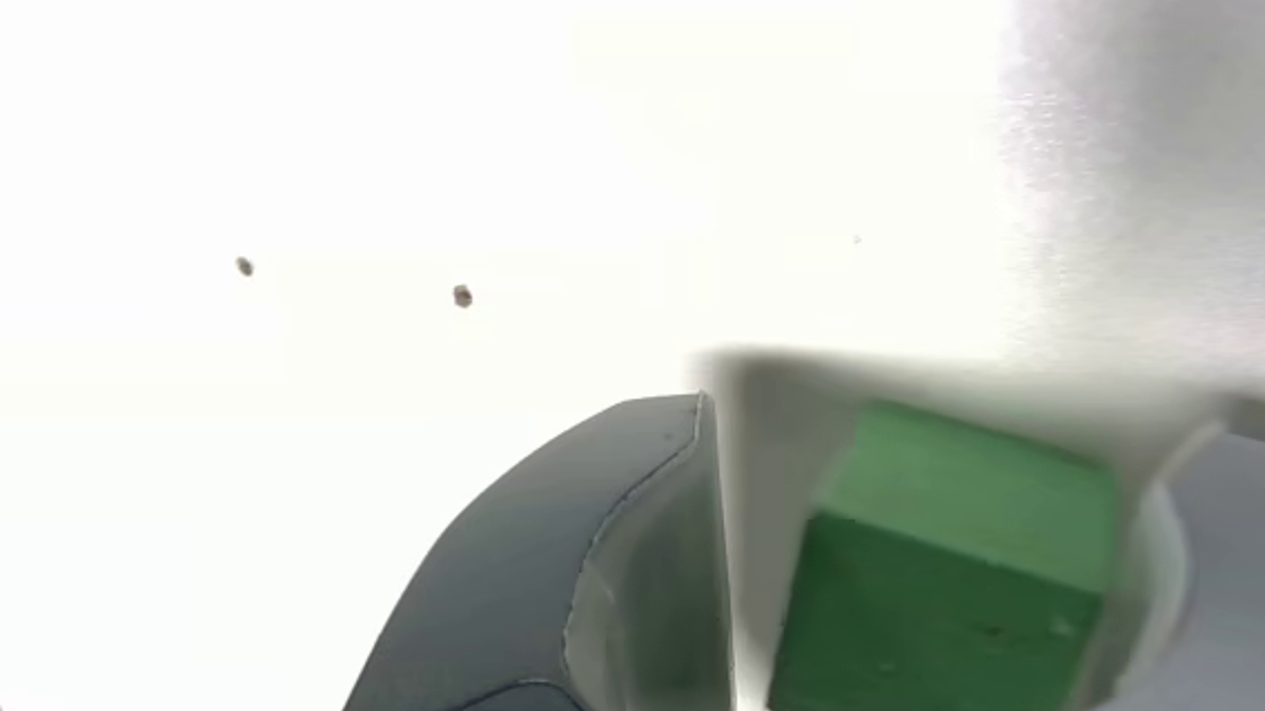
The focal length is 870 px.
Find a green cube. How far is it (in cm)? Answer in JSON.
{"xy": [958, 544], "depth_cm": 11.5}
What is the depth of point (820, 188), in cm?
13.8
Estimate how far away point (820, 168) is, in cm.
13.7
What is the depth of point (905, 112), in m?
0.129
